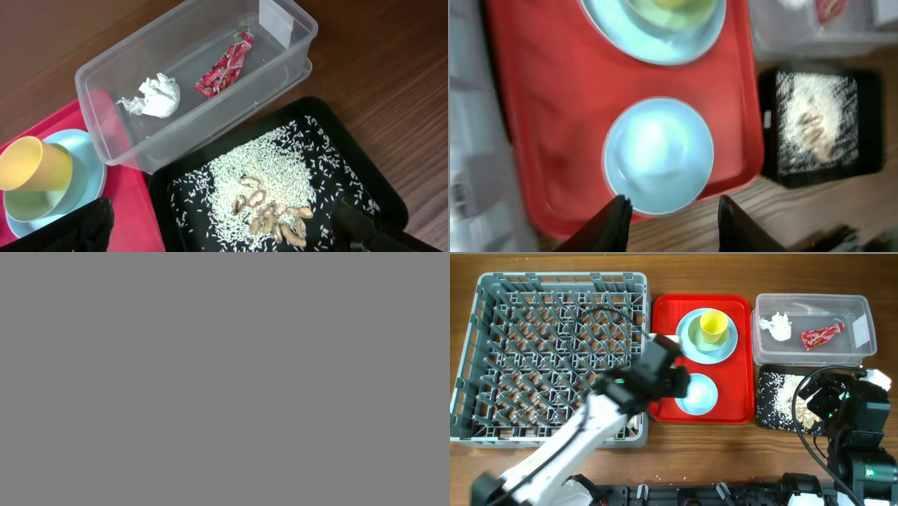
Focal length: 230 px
<question>How far apart sideways are the gripper tips and the black tray at (378, 189), and in what direction?</question>
<answer>Roughly 18.5cm right.</answer>
<question>How much farther forward along the gripper's axis is the black tray at (378, 189) than the fingertips?</question>
<answer>Roughly 14.0cm ahead of the tips.</answer>
